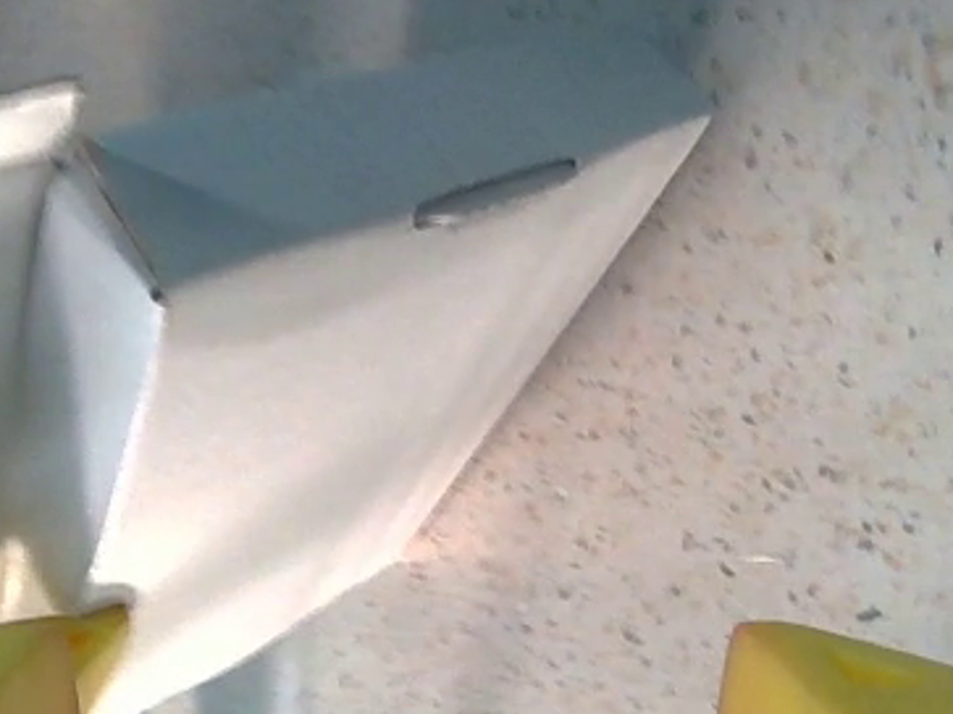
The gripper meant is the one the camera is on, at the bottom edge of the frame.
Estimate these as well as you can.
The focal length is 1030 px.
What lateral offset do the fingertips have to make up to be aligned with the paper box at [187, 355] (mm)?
29 left
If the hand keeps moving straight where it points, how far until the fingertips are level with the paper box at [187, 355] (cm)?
5.9
